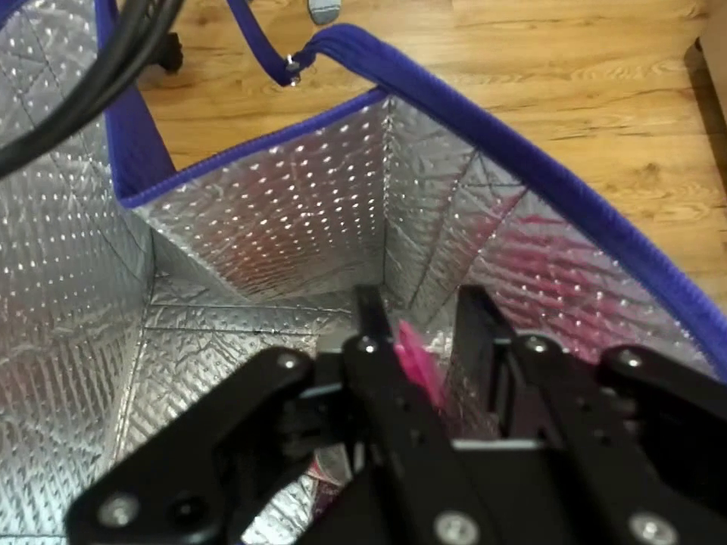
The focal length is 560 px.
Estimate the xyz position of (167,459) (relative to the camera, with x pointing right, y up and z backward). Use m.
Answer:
(-0.033, -0.031, -0.091)

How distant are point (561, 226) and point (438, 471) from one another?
0.15 meters

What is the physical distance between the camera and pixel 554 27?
1.44 meters

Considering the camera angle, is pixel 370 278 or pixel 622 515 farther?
pixel 370 278

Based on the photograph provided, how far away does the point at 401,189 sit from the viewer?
31.5 centimetres

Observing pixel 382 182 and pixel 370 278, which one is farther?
pixel 370 278

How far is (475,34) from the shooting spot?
1.43m

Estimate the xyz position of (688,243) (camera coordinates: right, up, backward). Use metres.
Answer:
(0.698, 0.063, -1.254)

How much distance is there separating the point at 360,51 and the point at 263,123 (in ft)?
3.50

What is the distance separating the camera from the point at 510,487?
0.297ft

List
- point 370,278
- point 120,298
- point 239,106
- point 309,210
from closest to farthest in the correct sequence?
point 309,210 → point 120,298 → point 370,278 → point 239,106

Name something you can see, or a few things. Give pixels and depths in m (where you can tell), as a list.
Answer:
- pink coffee capsule (416, 365)
- blue bag (517, 154): 0.201 m

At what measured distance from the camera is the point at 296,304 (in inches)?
22.17

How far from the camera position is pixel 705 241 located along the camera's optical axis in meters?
1.26

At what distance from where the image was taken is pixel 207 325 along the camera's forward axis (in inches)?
21.70

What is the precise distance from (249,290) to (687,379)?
33.5 cm

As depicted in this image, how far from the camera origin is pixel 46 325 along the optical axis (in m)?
0.35

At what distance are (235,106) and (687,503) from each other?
126.4 centimetres
